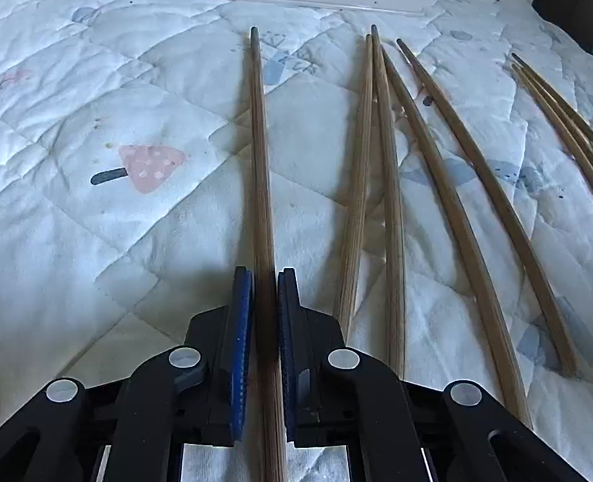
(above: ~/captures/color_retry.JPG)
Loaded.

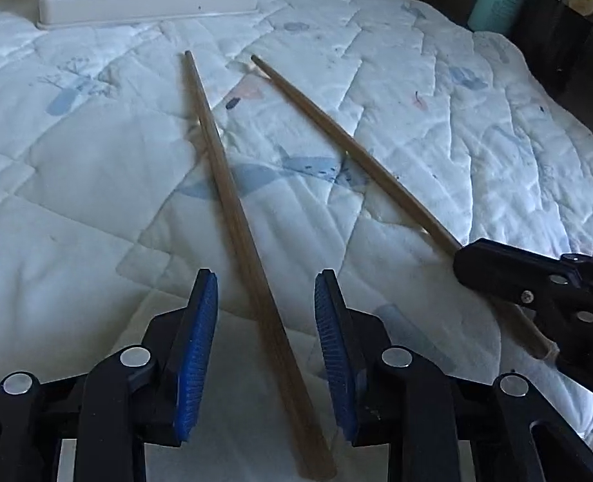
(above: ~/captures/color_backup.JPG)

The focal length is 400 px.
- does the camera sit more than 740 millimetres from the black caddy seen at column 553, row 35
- no
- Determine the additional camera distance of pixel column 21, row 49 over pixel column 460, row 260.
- around 34 millimetres
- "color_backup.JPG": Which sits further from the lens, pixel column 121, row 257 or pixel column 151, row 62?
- pixel column 151, row 62
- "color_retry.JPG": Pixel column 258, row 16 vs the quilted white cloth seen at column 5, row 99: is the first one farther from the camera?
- yes
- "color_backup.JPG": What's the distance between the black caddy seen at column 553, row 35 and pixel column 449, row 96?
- around 307 millimetres
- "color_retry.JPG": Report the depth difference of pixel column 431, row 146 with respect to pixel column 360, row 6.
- around -98 millimetres
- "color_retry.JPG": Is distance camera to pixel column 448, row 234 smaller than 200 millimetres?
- yes
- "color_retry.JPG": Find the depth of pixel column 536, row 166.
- around 200 millimetres
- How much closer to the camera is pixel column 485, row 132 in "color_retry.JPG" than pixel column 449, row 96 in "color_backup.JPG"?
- 71 millimetres
